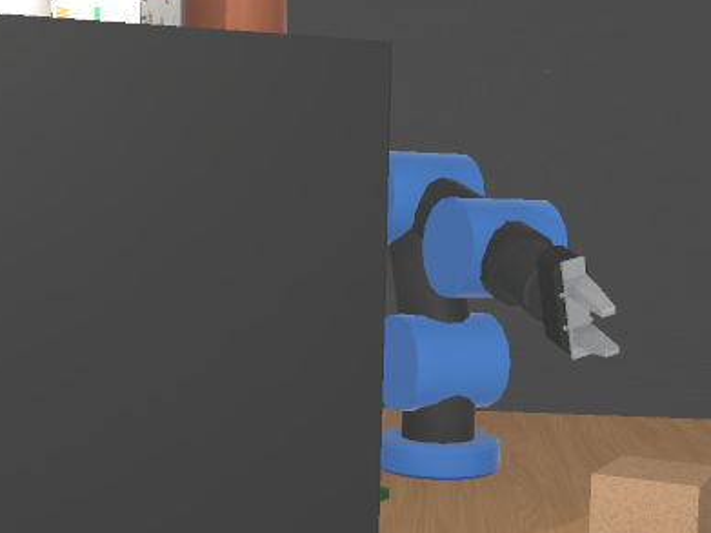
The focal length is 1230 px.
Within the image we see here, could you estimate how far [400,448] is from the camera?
1315 millimetres

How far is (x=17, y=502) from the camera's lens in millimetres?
825

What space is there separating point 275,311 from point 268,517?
151 mm

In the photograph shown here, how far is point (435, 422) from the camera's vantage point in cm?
132.9

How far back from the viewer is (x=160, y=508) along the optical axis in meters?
0.861

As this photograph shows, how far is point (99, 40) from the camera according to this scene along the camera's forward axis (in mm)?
830

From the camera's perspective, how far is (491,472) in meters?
1.332

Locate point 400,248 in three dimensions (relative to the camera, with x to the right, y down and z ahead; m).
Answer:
(0.050, -0.020, 1.369)

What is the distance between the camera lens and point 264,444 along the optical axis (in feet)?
2.909

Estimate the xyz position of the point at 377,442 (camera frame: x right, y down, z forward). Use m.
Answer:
(0.016, 0.133, 0.919)

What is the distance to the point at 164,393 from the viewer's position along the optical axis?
858 mm

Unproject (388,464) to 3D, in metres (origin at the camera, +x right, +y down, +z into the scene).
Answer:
(0.036, 0.216, 1.329)

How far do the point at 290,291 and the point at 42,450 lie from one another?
0.206m

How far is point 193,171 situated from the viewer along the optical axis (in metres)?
0.858
